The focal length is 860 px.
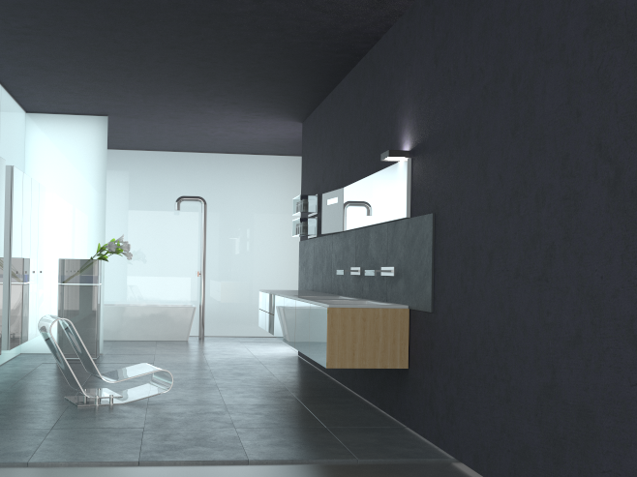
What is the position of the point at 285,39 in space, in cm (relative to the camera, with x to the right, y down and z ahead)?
(-35, -208, 900)

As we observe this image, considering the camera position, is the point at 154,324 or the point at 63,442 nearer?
the point at 63,442

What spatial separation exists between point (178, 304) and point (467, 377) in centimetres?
1189

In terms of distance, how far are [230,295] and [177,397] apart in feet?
28.0

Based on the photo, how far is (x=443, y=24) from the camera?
272 inches

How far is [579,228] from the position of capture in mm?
4566

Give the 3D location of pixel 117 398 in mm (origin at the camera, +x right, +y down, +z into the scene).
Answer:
(-2077, 1651, 8748)

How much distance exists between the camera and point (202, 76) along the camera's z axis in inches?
424

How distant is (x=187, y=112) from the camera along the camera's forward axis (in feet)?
43.4

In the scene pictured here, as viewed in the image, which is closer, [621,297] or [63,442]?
[621,297]

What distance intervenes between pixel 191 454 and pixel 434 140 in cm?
315

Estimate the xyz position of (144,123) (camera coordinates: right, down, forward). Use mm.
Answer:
(-2894, -1916, 14224)

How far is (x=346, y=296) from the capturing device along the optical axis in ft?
33.1

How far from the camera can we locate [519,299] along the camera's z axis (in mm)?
5292

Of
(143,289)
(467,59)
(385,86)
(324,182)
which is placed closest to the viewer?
(467,59)

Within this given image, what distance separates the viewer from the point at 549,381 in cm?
485

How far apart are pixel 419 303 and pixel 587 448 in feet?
9.71

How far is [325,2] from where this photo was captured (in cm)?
777

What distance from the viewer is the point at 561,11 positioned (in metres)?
4.86

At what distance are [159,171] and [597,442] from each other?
1409 cm

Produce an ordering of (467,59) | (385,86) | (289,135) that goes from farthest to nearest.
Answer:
(289,135), (385,86), (467,59)

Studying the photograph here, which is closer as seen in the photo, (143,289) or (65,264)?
(65,264)

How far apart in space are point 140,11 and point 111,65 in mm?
2280
